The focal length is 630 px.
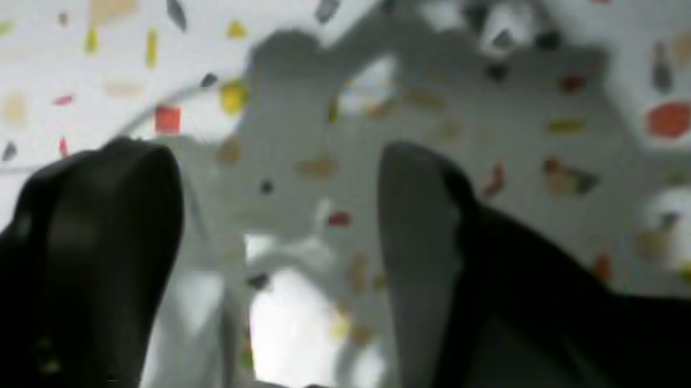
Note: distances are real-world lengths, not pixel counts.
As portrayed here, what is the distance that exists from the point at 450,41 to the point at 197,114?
0.303 ft

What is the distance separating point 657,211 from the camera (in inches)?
9.03

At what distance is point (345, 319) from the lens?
0.22 metres

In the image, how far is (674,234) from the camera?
0.751ft

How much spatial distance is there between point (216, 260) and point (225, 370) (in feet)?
0.13

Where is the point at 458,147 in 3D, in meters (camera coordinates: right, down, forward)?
(0.038, -0.016, 0.228)

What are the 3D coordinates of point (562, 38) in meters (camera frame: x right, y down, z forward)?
(0.073, -0.053, 0.230)

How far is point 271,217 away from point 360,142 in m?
0.04

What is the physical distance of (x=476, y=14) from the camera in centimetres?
22.9

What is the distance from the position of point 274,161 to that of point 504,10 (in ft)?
0.31

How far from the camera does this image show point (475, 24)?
22.9cm

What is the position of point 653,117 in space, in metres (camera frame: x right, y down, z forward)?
(0.103, -0.026, 0.231)

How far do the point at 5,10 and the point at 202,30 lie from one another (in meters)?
0.07

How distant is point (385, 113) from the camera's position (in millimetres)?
226

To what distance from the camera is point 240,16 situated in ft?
0.73

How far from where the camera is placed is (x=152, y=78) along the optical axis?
8.73 inches

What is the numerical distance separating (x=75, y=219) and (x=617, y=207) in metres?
0.20

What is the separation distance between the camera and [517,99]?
0.752 feet
